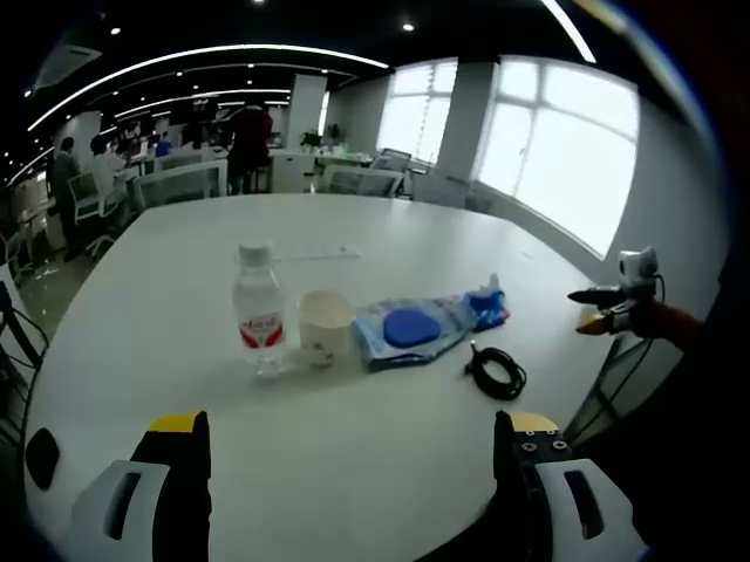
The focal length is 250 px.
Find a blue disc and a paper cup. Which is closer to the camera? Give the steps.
Blue disc: pixel (407, 327), depth: about 38.0 cm
Paper cup: pixel (326, 315), depth: about 29.6 cm
Comparison: 29.6 < 38.0
Closer to the camera: paper cup
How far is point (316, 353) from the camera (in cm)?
31.0
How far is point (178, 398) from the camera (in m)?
0.229
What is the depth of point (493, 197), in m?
2.167
